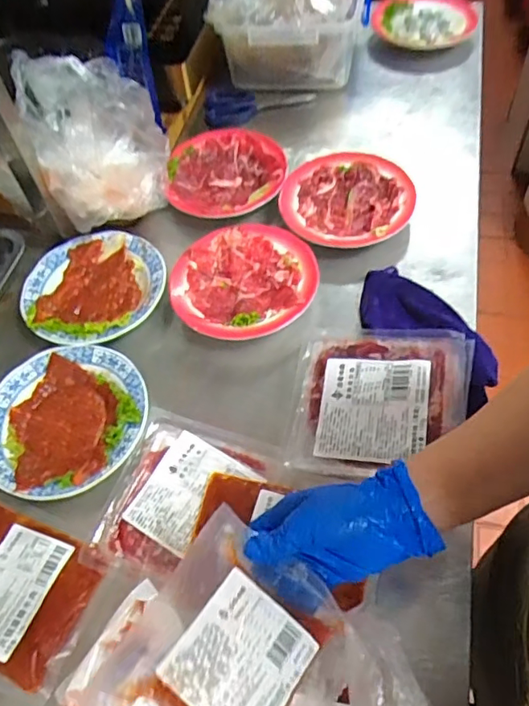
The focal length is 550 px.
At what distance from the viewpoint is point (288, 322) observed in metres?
0.593

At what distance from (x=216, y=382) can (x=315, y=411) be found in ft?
0.388

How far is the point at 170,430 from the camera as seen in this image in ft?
1.787

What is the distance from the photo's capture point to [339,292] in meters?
0.629

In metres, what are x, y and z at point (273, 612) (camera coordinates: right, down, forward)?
(0.006, 0.174, 0.368)

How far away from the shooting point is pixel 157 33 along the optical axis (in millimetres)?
779

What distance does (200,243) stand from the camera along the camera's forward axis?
65.3cm

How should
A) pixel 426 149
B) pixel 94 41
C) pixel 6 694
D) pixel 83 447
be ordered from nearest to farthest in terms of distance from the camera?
pixel 6 694
pixel 83 447
pixel 94 41
pixel 426 149

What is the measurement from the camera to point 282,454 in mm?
515

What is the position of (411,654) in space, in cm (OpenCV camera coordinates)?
(11.4, 23.3, 42.6)

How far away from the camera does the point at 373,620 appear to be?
37.4 centimetres

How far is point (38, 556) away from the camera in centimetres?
49.4

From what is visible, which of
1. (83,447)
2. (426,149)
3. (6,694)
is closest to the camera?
(6,694)

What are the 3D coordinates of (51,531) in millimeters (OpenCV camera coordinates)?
(-197, 165, 507)

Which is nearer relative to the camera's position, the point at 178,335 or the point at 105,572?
the point at 105,572

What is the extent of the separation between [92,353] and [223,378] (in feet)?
0.467

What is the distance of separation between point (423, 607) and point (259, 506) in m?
0.156

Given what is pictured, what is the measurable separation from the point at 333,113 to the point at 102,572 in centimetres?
68.3

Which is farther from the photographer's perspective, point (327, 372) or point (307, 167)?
point (307, 167)

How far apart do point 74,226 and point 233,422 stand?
1.043 ft

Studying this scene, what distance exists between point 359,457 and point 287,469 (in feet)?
0.218

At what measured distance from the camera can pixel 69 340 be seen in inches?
23.49

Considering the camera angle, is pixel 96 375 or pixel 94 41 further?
pixel 94 41
